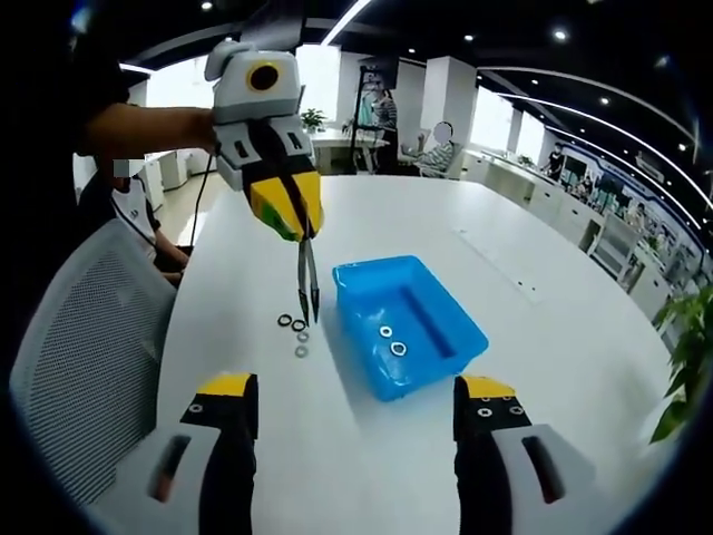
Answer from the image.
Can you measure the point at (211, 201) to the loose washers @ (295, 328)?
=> Roughly 288.5 centimeters.
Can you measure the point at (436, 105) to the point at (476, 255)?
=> Roughly 416.2 centimeters.
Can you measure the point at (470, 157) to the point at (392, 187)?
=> Roughly 287.4 centimeters.
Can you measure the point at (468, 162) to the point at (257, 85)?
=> Roughly 353.1 centimeters.
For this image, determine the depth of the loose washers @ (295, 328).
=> Roughly 27.2 centimeters.
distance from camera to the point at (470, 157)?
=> Roughly 280.6 centimeters.
